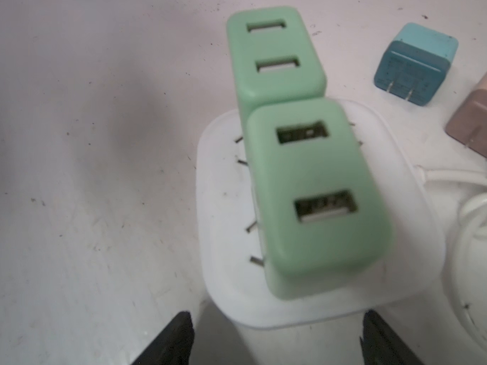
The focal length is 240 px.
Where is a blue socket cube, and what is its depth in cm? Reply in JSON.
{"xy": [419, 54], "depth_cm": 15.4}
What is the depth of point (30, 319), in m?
0.10
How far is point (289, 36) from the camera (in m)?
0.07
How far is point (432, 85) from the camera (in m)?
0.15
